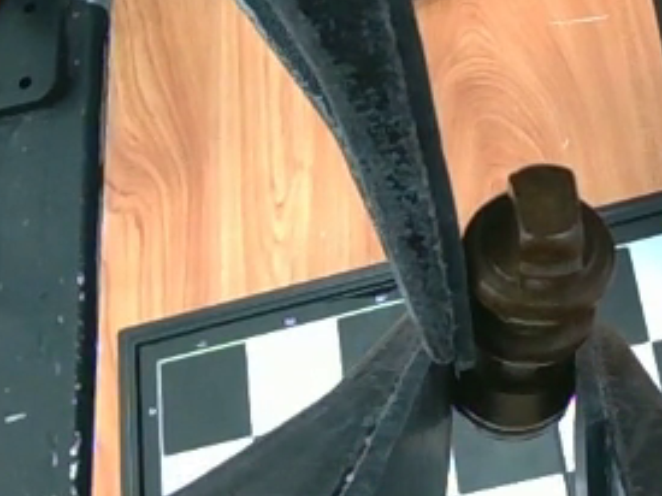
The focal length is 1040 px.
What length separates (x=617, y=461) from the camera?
8.8cm

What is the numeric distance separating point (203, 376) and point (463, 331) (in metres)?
0.293

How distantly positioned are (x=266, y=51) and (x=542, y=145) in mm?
135

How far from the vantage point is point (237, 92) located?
0.459 m

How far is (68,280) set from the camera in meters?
0.459

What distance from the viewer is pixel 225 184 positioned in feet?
1.460

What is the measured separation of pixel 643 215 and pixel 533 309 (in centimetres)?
25.6

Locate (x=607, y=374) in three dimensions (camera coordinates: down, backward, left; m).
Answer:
(0.014, -0.113, -0.031)

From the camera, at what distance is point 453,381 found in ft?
0.429

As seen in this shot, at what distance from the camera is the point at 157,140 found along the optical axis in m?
0.466

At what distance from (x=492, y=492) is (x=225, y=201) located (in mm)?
172

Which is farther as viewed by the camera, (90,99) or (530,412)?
(90,99)

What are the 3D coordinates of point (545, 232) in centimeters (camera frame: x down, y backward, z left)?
(-0.2, -10.2, -2.2)

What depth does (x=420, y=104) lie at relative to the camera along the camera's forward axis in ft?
0.304

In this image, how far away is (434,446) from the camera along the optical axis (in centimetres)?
13.4

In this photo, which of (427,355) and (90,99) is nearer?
(427,355)

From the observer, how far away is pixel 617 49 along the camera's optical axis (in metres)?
0.393

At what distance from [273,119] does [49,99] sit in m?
0.107

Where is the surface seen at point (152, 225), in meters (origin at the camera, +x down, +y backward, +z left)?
(-0.010, -0.452, 0.070)

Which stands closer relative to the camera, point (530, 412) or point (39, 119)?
point (530, 412)

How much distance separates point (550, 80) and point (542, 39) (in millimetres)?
19
